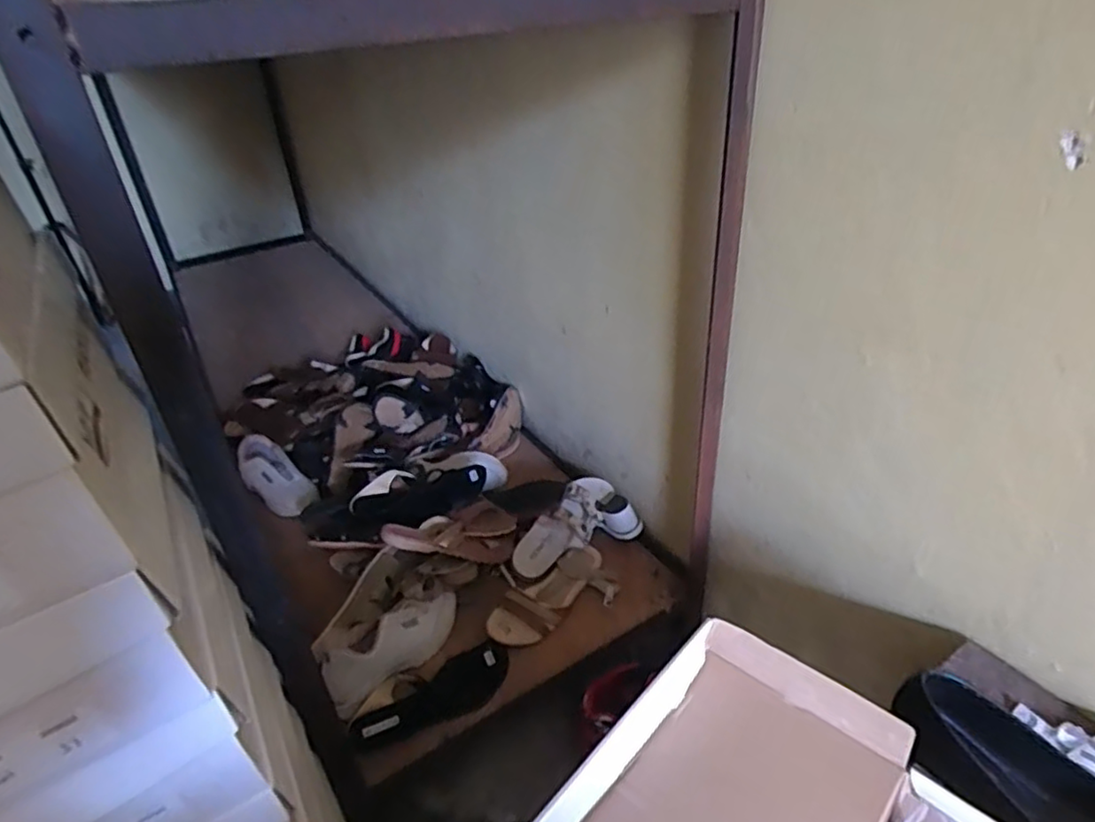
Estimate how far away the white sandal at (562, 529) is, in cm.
110.3
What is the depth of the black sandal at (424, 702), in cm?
90.0
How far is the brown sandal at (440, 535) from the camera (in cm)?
104.0
